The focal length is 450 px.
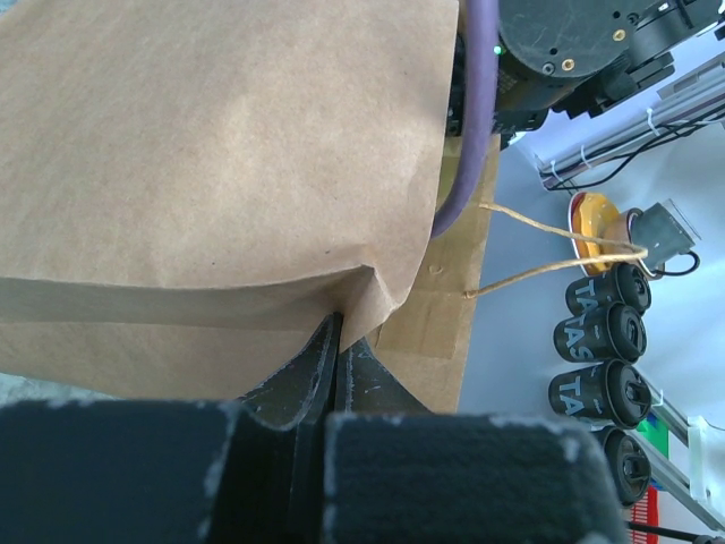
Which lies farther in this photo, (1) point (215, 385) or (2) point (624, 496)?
(2) point (624, 496)

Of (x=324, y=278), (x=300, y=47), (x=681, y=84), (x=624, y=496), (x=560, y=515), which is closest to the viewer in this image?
(x=560, y=515)

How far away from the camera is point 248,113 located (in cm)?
15.1

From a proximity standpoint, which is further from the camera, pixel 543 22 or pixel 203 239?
pixel 543 22

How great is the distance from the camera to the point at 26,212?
5.84 inches

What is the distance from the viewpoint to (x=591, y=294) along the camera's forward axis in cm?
68.2

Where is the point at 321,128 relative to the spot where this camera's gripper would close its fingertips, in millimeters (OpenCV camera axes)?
(-8, -68, 2)

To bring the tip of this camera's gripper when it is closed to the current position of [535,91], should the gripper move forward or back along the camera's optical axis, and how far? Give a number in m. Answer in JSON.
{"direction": "forward", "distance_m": 0.037}

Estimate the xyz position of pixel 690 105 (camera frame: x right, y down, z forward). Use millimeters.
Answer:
(469, -240, 624)

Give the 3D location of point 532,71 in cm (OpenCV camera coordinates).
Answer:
(6.6, -7.8, 16.9)

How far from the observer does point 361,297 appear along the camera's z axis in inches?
5.47

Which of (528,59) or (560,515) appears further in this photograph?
(528,59)

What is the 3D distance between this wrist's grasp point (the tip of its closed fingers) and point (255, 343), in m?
0.034

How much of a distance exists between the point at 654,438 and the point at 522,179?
1.656ft

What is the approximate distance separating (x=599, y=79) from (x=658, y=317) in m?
0.921

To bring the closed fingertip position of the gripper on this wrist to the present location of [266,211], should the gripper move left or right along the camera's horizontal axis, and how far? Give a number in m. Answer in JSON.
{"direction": "left", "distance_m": 0.025}

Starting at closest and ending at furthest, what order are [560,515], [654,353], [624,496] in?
[560,515]
[624,496]
[654,353]

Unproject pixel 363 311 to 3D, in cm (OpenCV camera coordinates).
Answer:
(0.1, 1.1, 13.6)

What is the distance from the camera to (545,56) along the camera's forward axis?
166 mm

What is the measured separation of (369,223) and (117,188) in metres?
0.085

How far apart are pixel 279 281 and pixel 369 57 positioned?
88 millimetres

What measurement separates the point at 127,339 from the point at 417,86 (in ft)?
0.460

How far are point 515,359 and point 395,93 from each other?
20.74 inches

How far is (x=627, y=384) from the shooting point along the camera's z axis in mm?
564

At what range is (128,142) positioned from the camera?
0.496 ft

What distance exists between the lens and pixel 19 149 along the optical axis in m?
0.159

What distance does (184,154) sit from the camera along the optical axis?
146mm
